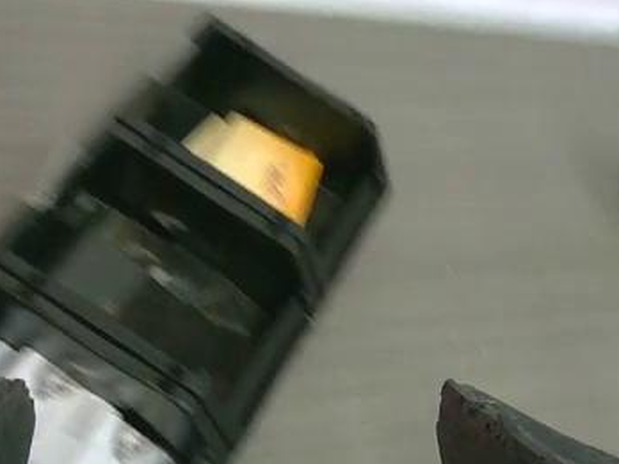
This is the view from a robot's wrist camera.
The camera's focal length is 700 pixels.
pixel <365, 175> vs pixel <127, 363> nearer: pixel <127, 363>
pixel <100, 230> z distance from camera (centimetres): 46.1
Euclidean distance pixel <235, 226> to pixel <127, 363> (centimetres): 11.6
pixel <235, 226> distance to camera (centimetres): 43.1
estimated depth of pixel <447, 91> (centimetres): 66.9
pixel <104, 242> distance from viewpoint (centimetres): 45.8
